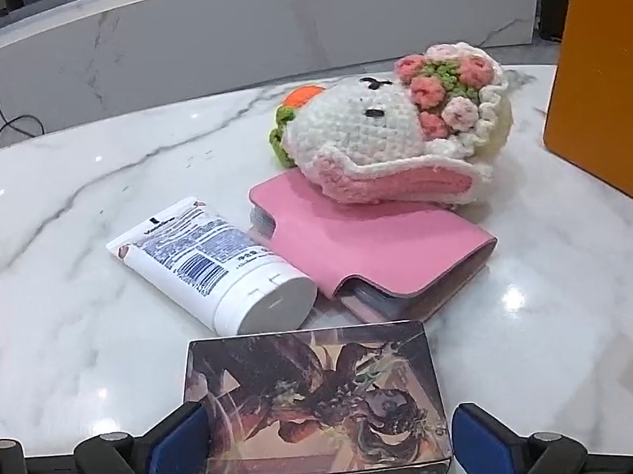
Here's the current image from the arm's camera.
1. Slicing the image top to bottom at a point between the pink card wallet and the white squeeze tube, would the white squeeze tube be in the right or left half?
Left.
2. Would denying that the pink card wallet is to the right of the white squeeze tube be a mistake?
Yes.
